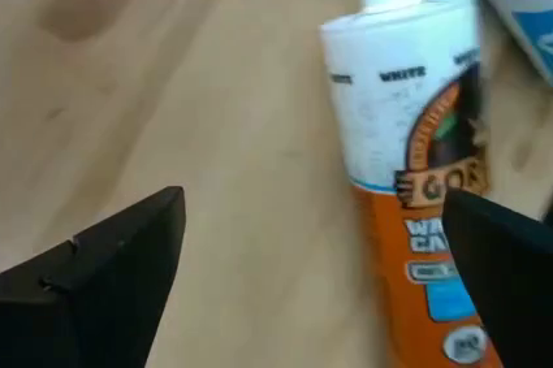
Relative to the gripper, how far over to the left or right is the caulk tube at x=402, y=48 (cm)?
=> 2.6 cm to the right, roughly.
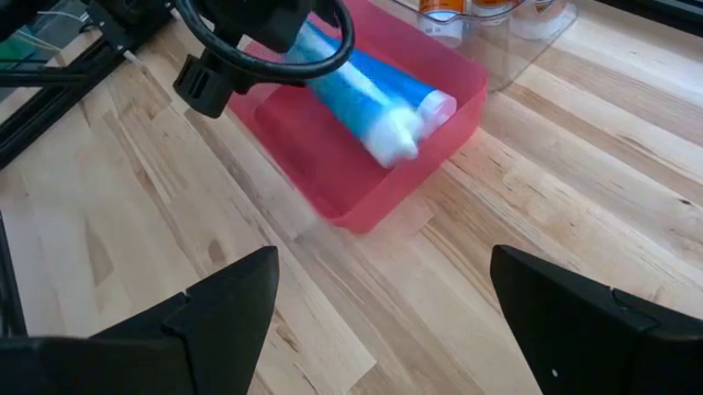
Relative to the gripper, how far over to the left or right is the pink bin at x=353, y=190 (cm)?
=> 1.7 cm to the left, roughly.
